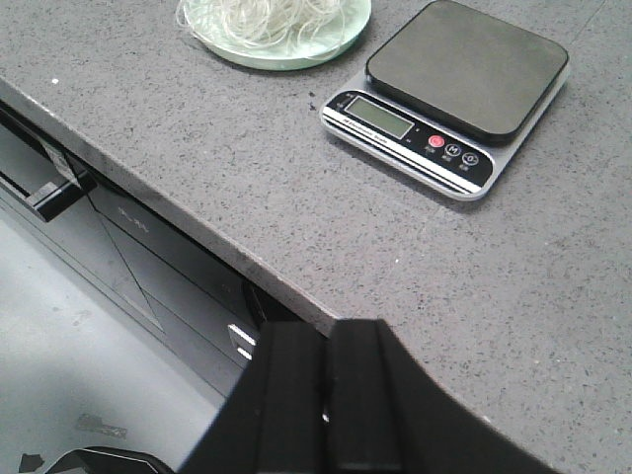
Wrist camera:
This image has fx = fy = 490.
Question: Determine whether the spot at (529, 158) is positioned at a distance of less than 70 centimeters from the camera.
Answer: yes

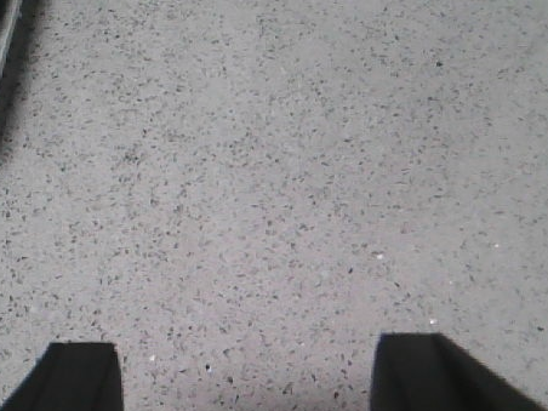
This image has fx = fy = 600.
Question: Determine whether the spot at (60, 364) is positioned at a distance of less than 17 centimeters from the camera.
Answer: yes

